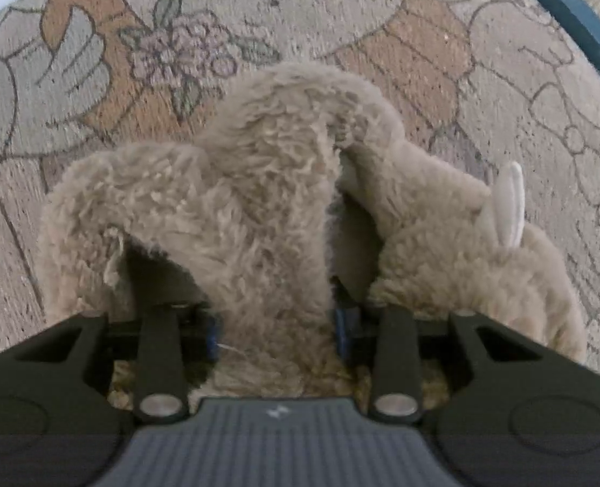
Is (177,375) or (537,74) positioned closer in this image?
(177,375)

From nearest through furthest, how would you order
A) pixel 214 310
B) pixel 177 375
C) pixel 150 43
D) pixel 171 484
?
pixel 171 484
pixel 177 375
pixel 214 310
pixel 150 43

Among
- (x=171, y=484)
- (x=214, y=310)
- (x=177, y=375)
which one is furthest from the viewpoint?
(x=214, y=310)

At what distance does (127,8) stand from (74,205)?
0.201 meters

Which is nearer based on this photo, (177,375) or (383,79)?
(177,375)

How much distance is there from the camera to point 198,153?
10.7 cm

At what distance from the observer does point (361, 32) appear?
241 mm

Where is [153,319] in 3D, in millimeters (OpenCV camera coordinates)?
(-36, 19, 93)

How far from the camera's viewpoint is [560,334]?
10.4 cm

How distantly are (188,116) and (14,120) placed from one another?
0.384ft

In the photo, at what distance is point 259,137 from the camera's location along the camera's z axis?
0.360 feet

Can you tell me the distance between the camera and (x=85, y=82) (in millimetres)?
207

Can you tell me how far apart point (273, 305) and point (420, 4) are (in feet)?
0.875

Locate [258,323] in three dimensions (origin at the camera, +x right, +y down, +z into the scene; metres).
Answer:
(-0.011, 0.021, 0.104)

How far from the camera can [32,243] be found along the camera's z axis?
0.188 metres

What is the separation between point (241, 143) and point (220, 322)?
5.0 cm

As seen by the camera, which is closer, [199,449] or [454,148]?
[199,449]

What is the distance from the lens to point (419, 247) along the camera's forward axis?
12.9cm

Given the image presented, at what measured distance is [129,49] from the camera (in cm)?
21.5

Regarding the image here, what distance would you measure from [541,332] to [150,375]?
106 mm

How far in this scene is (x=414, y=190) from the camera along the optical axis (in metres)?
0.125

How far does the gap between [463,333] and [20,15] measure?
0.330 meters

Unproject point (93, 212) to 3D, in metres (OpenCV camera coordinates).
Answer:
(-0.055, -0.007, 0.098)
